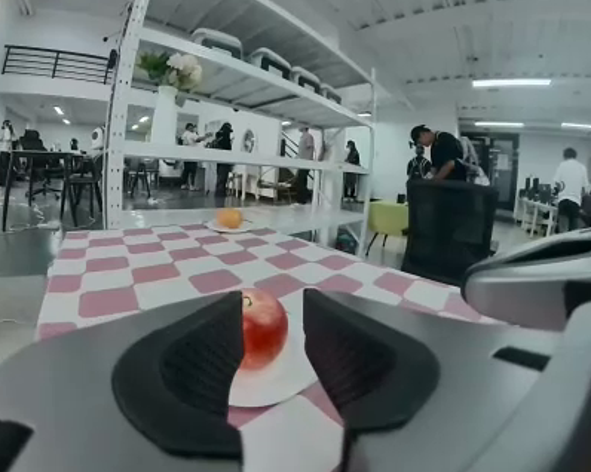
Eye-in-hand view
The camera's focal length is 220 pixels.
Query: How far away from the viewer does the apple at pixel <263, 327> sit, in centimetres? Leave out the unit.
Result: 20.3
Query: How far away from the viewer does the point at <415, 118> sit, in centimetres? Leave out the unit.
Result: 486.9
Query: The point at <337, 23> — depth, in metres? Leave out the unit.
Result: 1.936
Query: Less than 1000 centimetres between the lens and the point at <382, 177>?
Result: Yes.
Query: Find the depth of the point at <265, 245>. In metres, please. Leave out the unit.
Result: 0.599
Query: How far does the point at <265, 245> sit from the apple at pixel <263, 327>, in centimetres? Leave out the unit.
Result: 40.4
